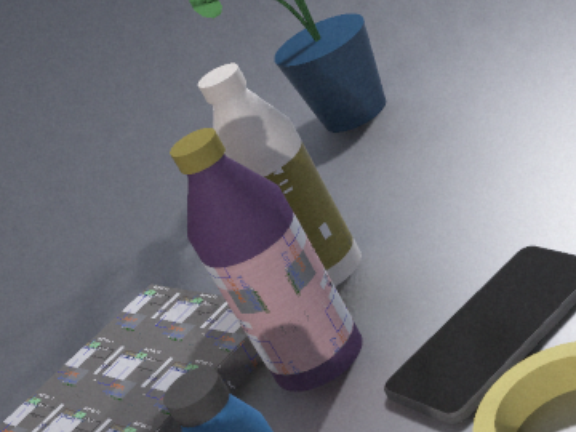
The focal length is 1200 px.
1. i need the depth for the book at (x=98, y=421)
Report lengths in millimeters. Answer in JSON.
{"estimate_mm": 817}
2. Find out if the surface at (x=204, y=303) is farther than 2000 millimeters from the camera
Answer in JSON.
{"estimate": false}
3. Between the book at (x=98, y=421) and the surface at (x=204, y=303), what's the distance in millimeters? Answer in JSON.
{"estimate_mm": 119}
4. The surface at (x=148, y=365) and the surface at (x=540, y=295): which one is nearer to the camera? Answer in JSON.
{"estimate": "surface at (x=540, y=295)"}
5. Between the surface at (x=328, y=240) and the surface at (x=564, y=360), which is nearer the lens? Answer in JSON.
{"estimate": "surface at (x=564, y=360)"}
